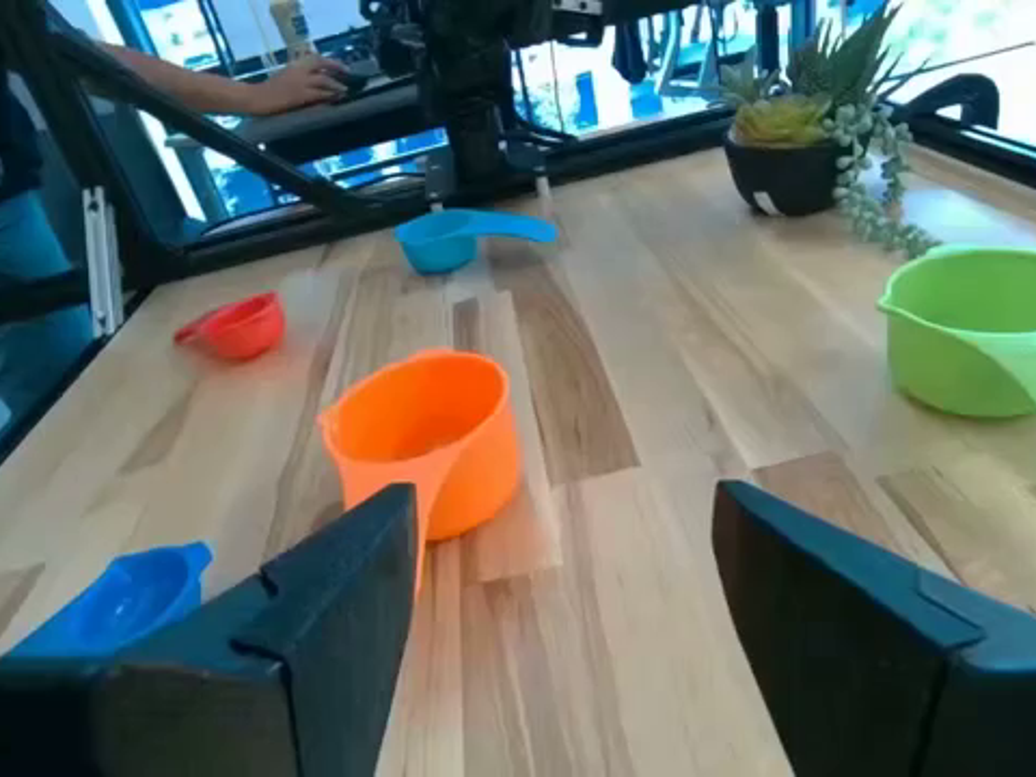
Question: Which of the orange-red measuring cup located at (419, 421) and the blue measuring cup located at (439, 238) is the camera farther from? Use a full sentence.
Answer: Given the orange-red measuring cup located at (419, 421) and the blue measuring cup located at (439, 238), the farther one from the lens is the blue measuring cup.

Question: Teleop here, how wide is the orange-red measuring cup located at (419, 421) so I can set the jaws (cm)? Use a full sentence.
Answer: The physical width of the orange-red measuring cup located at (419, 421) comes out to 7.6 cm.

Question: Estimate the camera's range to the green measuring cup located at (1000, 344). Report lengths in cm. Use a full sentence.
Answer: The image puts the green measuring cup located at (1000, 344) at a depth of 26.5 cm.

